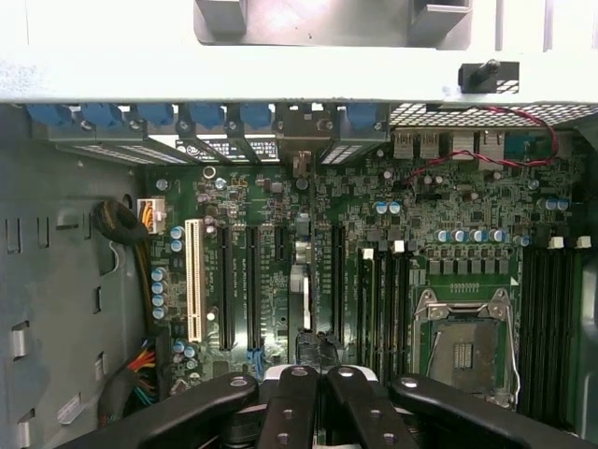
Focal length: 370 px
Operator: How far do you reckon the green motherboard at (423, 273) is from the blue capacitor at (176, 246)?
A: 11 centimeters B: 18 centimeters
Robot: B: 18 centimeters
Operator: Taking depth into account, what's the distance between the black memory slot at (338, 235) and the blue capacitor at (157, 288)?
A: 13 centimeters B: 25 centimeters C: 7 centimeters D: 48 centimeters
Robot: A: 13 centimeters
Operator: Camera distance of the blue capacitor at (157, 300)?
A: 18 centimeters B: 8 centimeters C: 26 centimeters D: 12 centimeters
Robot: C: 26 centimeters
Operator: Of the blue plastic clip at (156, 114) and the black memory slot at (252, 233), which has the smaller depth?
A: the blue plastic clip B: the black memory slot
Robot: A: the blue plastic clip
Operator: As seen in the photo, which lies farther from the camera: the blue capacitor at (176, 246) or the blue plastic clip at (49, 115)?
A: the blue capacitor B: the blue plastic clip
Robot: A: the blue capacitor
